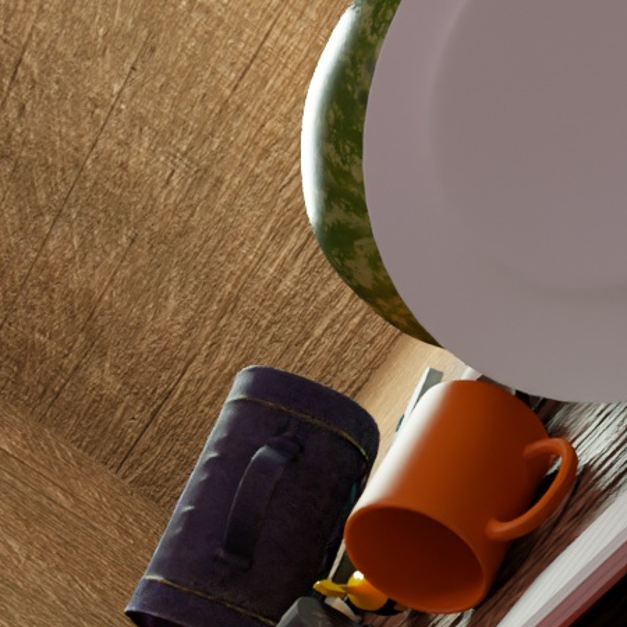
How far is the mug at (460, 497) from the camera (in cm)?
64.3
